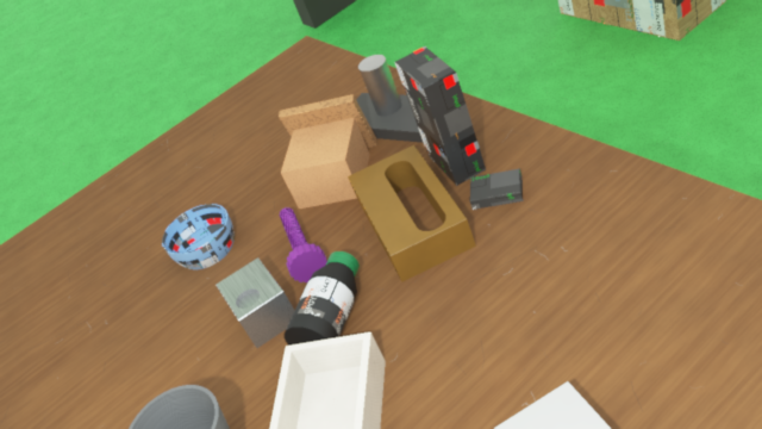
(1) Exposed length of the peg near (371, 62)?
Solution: 2.5 in
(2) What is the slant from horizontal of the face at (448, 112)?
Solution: 90 deg
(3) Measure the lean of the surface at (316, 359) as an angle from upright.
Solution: 0 deg
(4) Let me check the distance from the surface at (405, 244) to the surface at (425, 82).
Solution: 6.1 in
